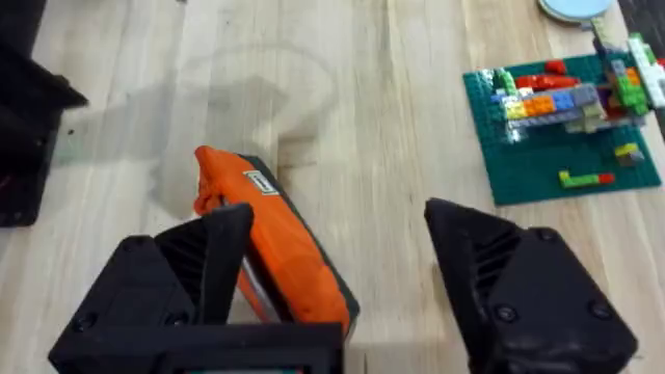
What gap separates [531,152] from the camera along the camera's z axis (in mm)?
398

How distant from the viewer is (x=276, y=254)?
1.009 ft

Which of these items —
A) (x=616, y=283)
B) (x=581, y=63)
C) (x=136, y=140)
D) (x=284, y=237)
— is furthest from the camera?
(x=136, y=140)

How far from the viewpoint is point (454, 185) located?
400 mm

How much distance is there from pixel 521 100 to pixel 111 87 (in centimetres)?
49.0

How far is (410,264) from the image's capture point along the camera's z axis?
0.379 metres

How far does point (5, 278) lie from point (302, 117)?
1.251ft

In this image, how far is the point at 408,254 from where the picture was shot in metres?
0.383

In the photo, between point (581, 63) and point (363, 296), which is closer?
point (363, 296)

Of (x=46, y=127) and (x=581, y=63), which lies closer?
(x=581, y=63)

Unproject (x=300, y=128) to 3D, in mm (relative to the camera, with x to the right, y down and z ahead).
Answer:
(-42, -62, 445)

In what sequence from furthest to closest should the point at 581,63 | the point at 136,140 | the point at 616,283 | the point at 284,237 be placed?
the point at 136,140
the point at 581,63
the point at 616,283
the point at 284,237

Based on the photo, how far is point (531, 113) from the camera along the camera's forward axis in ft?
1.123

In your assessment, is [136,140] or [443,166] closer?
[443,166]

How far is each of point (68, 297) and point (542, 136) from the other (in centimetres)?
53.8

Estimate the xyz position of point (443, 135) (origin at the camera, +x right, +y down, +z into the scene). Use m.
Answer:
(0.117, -0.051, 0.420)

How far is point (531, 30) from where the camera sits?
45.1 centimetres

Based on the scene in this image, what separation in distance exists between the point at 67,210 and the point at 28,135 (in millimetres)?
99

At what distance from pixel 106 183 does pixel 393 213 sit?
33.9 centimetres

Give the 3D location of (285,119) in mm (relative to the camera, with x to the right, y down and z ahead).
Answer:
(-61, -73, 451)

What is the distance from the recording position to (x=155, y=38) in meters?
0.516

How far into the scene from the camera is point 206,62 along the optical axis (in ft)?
1.616

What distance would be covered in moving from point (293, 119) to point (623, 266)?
36.7 centimetres
